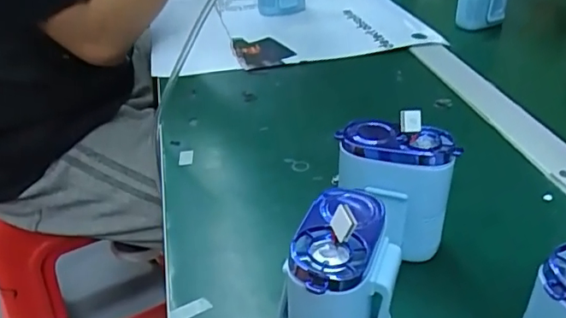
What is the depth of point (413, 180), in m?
0.315
